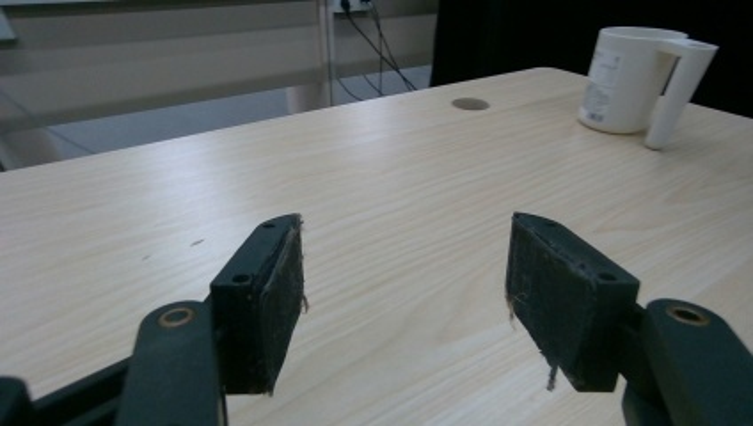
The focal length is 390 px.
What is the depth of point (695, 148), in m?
0.390
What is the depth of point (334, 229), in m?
0.268
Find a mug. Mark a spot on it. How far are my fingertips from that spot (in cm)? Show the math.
Where the fingertips would meet: pixel (411, 235), depth ≈ 11.2 cm
Mug: pixel (638, 52), depth ≈ 36.3 cm
Forward = object depth − fingertip depth = 36.3 − 11.2 = 25.1 cm
Right of the fingertips ≈ 24.0 cm
Down from the fingertips ≈ -15.9 cm
Straight-line distance = √(forward² + right² + down²) = √(25.1² + 24.0² + (-15.9)²) = 38.2 cm
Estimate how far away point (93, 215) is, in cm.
27.8
